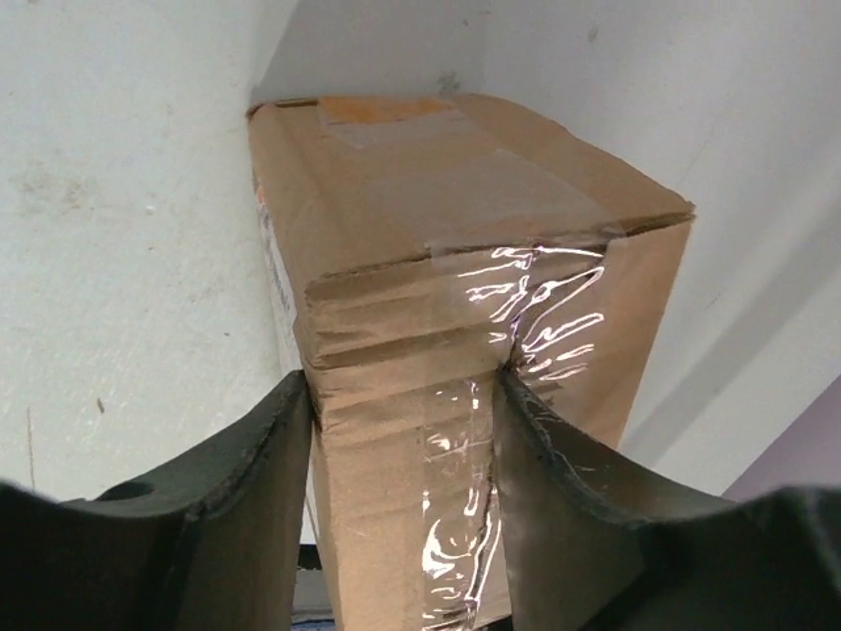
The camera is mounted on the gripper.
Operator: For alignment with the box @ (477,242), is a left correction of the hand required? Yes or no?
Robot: No
